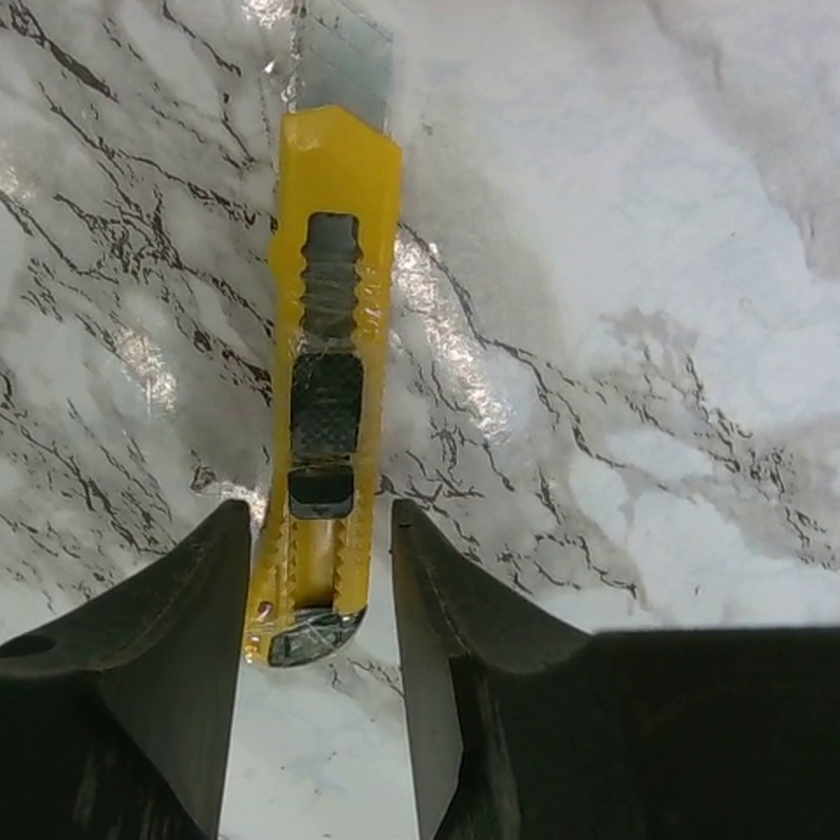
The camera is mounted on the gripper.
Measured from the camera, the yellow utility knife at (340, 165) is 12 cm away.
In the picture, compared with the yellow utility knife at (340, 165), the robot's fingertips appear lower.
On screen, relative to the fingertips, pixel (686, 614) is lower.
